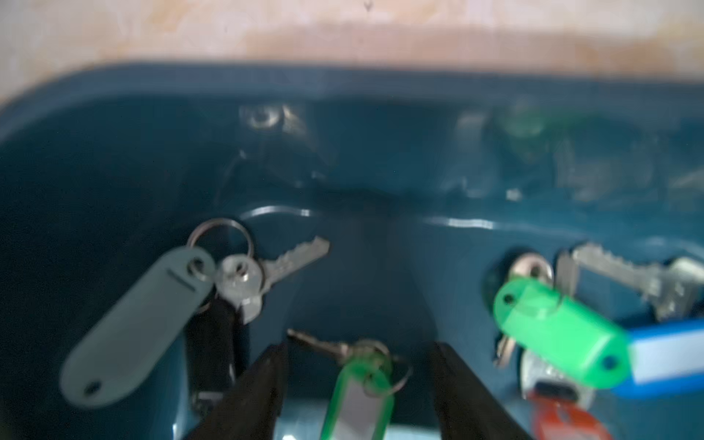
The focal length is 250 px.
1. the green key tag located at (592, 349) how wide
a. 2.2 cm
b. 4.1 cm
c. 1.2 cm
a.
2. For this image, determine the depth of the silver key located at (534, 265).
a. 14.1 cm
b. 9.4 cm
b.
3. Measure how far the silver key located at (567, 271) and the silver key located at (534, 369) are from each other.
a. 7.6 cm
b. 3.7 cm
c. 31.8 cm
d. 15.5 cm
b.
